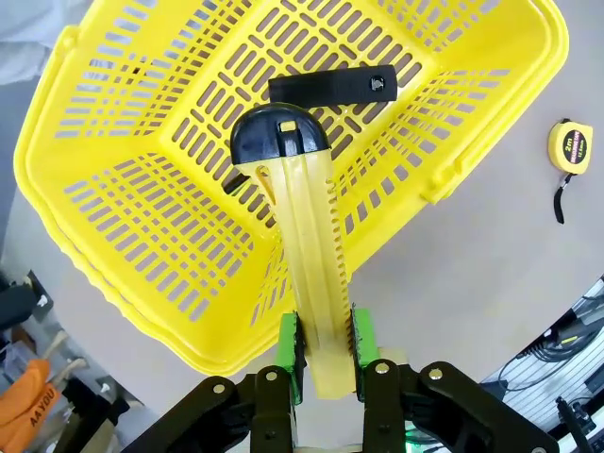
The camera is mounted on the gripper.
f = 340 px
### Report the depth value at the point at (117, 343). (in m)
0.524 m.

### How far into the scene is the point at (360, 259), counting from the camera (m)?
Estimated at 0.199 m.

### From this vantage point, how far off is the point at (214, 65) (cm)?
Looks like 34.1 cm.

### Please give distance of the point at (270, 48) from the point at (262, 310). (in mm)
I'd say 264 mm.

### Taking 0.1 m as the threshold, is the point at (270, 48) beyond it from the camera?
yes

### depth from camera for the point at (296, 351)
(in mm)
I'd estimate 126 mm.

